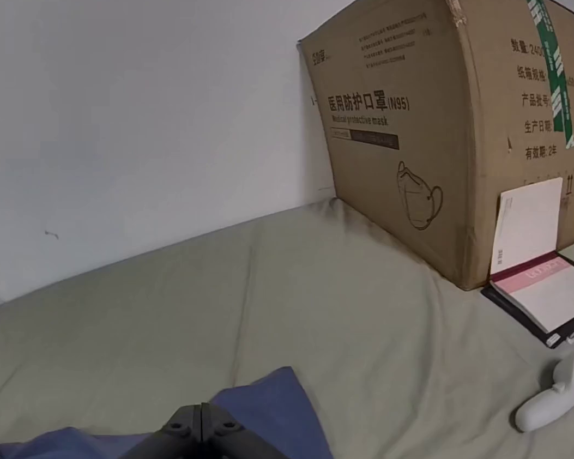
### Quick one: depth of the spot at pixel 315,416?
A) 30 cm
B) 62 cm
A

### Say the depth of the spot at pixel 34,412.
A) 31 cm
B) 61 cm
A

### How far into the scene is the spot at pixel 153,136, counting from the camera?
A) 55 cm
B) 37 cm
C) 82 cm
C

